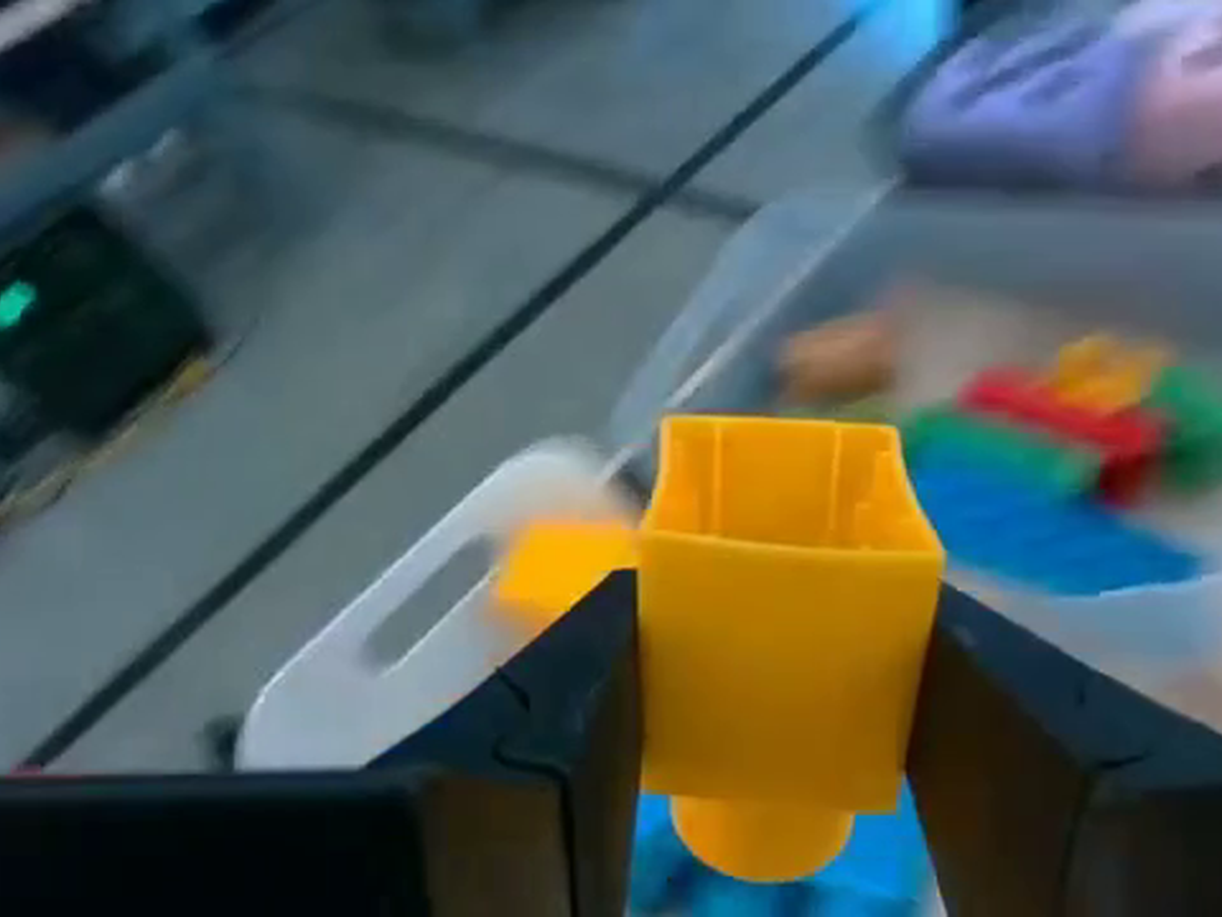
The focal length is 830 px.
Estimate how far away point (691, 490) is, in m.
0.11
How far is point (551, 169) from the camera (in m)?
2.52
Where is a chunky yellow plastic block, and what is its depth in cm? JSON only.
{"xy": [808, 714], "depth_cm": 9.1}
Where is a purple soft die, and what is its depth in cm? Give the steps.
Position in the image: (1017, 113)
Edges: (915, 101), (1129, 105)
Apparent size = √((1129 - 915)² + (105 - 101)²) = 214 px
Real size ≈ 8.4 cm
Distance from the camera = focal length · real size / apparent size = 830 · 8.4 / 214 = 32.6 cm
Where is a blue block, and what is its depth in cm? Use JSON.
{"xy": [1052, 543], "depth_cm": 25.5}
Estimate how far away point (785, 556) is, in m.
0.09
